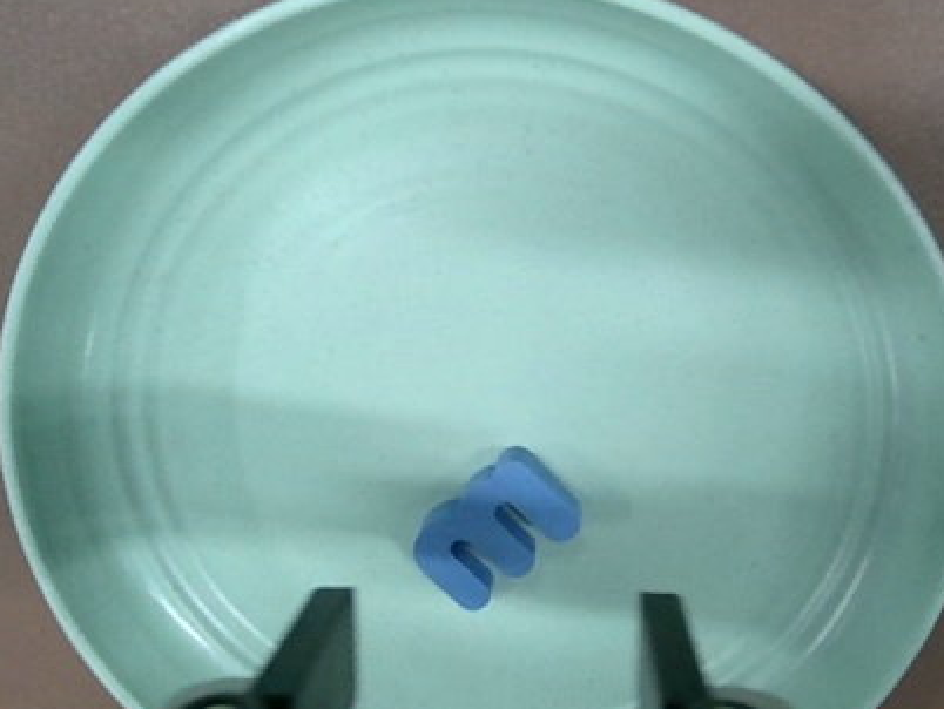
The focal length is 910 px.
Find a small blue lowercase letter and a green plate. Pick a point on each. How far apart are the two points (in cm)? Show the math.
Small blue lowercase letter: at (496, 529), depth ≈ 20.5 cm
Green plate: at (264, 219), depth ≈ 19.2 cm
Gap in the image plane ≈ 8.4 cm
Depth gap = 20.5 − 19.2 = 1.3 cm
Total distance = √(gap in the image plane² + depth gap²) = √(8.4² + 1.3²) = 8.5 cm
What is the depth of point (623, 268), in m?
0.195
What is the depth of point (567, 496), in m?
0.208
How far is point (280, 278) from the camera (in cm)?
19.7
